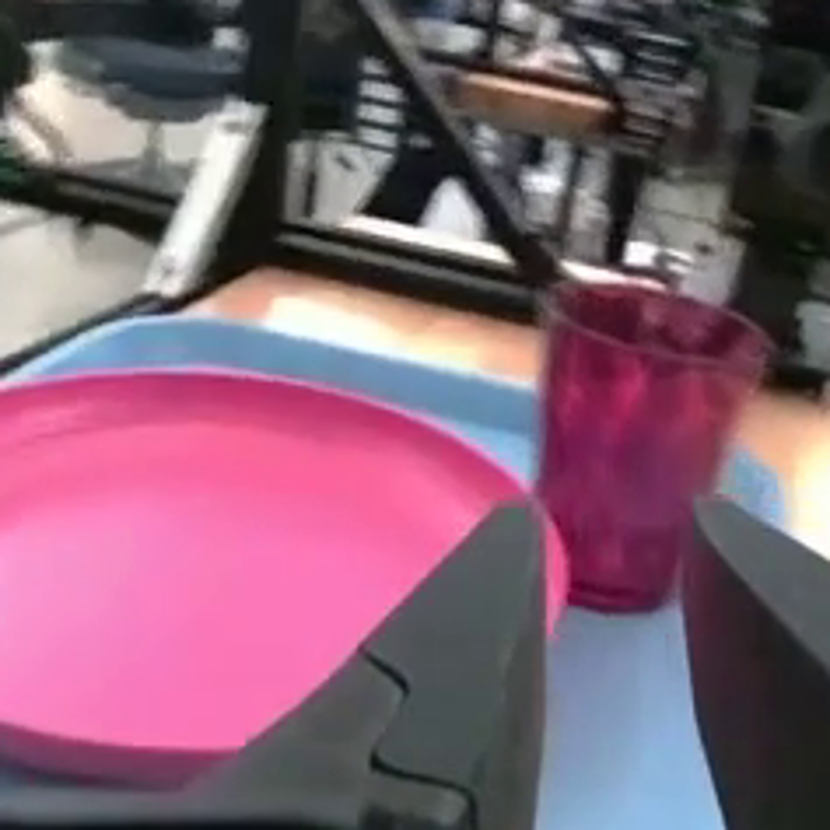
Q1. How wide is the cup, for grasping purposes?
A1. 7.2 cm

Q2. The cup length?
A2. 13.2 cm

